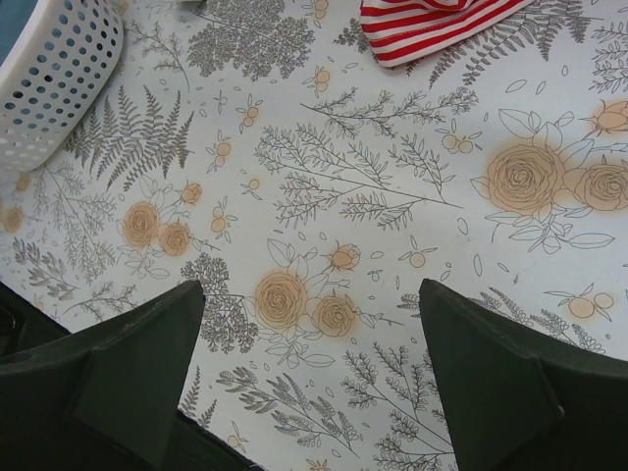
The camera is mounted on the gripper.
Prompt: From where this photo was taken, how far away is the flowered table seen at (392, 147)?
A: 25.4cm B: 50.5cm C: 12.8cm
Response: A

Prompt: Estimate depth: the spot at pixel (367, 307).
A: 13.1cm B: 24.5cm
Response: B

Prompt: Tell me how far into the scene the spot at pixel (228, 183) sits, measured from the camera.
A: 14.6cm B: 29.8cm C: 7.2cm
Response: B

